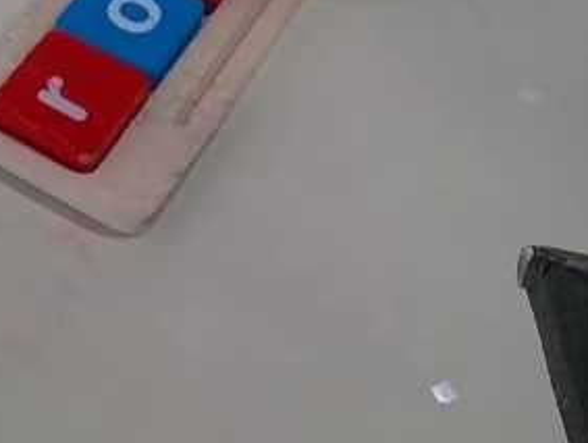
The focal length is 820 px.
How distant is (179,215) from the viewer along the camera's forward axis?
189 mm

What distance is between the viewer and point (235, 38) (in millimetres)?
219

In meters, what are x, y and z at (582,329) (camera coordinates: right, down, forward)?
(0.030, 0.012, 0.093)

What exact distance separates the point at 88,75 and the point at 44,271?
5.3cm

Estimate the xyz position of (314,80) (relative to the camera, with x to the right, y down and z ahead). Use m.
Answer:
(0.005, -0.037, 0.216)

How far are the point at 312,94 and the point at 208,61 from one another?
0.028 meters

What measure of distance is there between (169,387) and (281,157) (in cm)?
6.5

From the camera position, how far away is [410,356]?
18.4cm

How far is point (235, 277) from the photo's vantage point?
0.185 m

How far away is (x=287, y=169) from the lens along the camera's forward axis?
20.1 cm

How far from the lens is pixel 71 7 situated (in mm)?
208

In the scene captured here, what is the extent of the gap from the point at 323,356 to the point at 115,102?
7.9cm

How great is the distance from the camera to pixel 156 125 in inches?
7.92

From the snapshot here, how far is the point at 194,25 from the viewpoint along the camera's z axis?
21.7 centimetres

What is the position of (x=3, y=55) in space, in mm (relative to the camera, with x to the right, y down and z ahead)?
(-74, -43, 201)

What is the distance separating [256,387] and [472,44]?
11.8 cm

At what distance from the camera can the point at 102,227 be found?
0.184 metres

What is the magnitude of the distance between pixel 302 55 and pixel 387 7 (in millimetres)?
32
